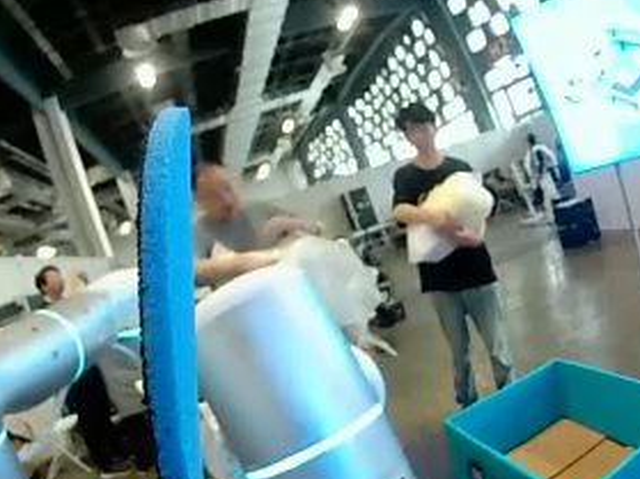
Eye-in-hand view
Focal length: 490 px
### Estimate how far from the lens the surface at <271, 5> is. Round it. Answer in a sentence.
From the look of it, the surface at <271, 5> is 5.2 metres from the camera.

### For the surface at <292, 383> and the surface at <551, 395>, which is farther from the camera? Answer in a sentence.
Checking the surface at <292, 383> against the surface at <551, 395>, the farther from the camera turns out to be the surface at <551, 395>.

### How far into the scene is the surface at <129, 134>, counting from the camera? Round it. Answer in a sentence.
From where the picture was taken, the surface at <129, 134> is about 6.7 metres away.

### From where this photo was taken, how far away is the surface at <17, 193>? Round it. Answer in a sentence.
From the lens, the surface at <17, 193> is about 5.8 metres away.

### What's the 3D distance the surface at <551, 395> to the surface at <17, 193>? Round it. Answer in a sentence.
The surface at <551, 395> and the surface at <17, 193> are 6.8 metres apart.

### How far is the surface at <17, 24> from where the picture was taken? Round it. Answer in a sentence.
From the lens, the surface at <17, 24> is about 3.8 metres away.

### what depth is the surface at <285, 49> at
Round it. Answer in a sentence.
The z-distance from the camera to the surface at <285, 49> is 6.7 metres.

